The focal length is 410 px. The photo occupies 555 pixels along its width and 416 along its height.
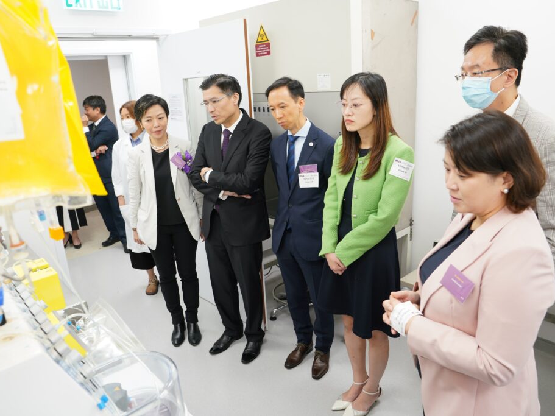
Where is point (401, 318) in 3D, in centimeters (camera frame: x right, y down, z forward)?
(35, 31, 116)

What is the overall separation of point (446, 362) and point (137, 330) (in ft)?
8.23

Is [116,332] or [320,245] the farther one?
[320,245]

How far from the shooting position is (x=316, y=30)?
257 centimetres

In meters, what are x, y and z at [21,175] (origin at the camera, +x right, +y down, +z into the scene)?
(-0.41, -0.05, 0.67)

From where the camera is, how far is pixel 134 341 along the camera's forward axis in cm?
122

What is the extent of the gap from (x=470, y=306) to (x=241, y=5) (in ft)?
12.1

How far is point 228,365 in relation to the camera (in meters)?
2.59

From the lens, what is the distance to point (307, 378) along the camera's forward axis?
95.7 inches

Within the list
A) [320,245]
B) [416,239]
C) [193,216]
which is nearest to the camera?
[320,245]

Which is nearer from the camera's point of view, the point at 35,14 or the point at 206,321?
the point at 35,14

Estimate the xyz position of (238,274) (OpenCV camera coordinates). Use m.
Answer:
(-0.24, 0.42, 2.57)

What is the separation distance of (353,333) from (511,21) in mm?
1929

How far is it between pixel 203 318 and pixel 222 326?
21cm

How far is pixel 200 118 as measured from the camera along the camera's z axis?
3.19 meters

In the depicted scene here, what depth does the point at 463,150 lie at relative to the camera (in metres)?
1.04

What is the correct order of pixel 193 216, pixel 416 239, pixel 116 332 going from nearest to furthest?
1. pixel 116 332
2. pixel 193 216
3. pixel 416 239

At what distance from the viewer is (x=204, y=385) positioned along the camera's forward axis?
2410 millimetres

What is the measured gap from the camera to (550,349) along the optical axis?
256cm

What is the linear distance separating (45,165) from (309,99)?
2.22 meters

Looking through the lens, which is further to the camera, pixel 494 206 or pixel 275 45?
pixel 275 45

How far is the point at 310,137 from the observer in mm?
2191

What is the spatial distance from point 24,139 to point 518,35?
1.60 metres
